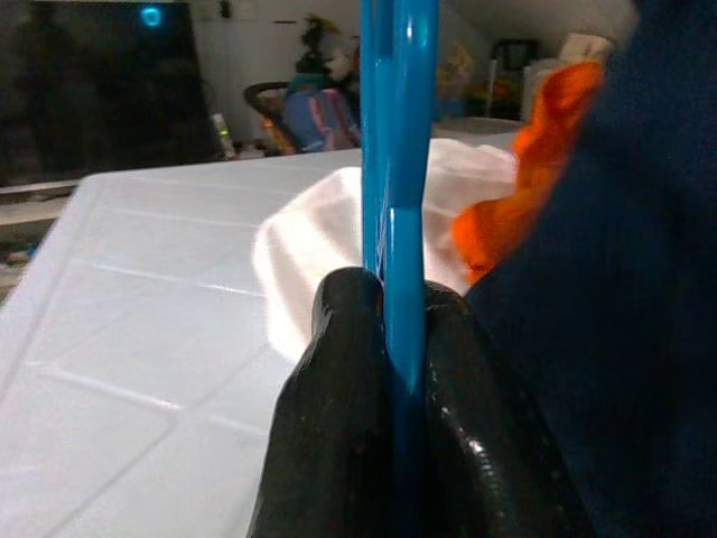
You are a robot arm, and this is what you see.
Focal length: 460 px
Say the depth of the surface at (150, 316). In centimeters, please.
29.1 cm
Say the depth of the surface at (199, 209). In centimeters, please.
46.8 cm
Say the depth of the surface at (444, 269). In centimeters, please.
22.1 cm
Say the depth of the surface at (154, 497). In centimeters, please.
17.7 cm
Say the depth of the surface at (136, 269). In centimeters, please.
35.0 cm
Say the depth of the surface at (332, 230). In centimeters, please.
23.3 cm
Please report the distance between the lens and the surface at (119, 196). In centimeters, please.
50.6 cm
